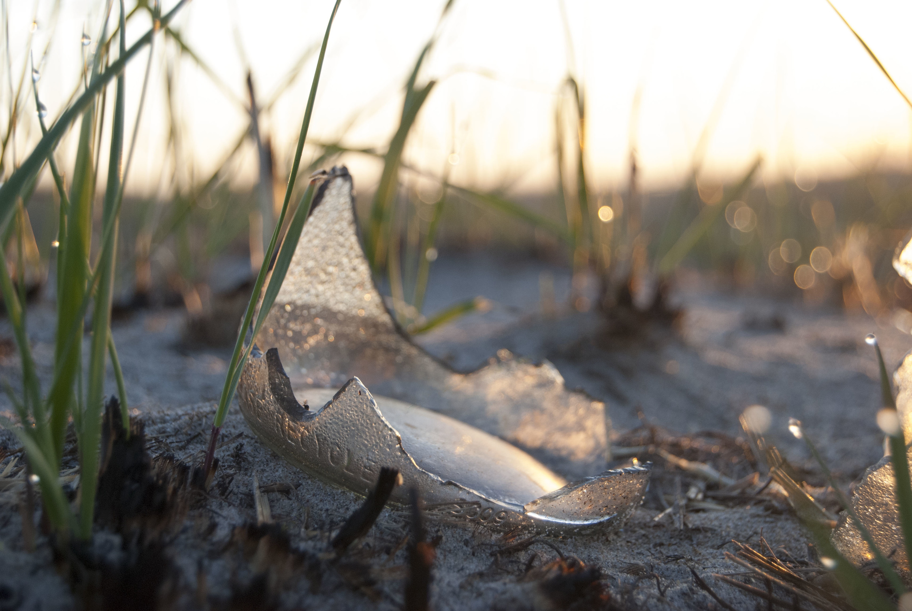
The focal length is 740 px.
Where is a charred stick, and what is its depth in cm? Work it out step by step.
Position in the image: (367, 511)
Edge pixels: (336, 553), (397, 469)
Size in pixels = sqrt((397 - 336)^2 + (553 - 469)^2) = 104 px
Real size: about 1.4 cm
Distance from the camera = focal length * real size / size in pixels = 740 * 1.4 / 104 = 10.0 cm
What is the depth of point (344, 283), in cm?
14.3
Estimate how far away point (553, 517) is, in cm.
11.1
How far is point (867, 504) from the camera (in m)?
0.107
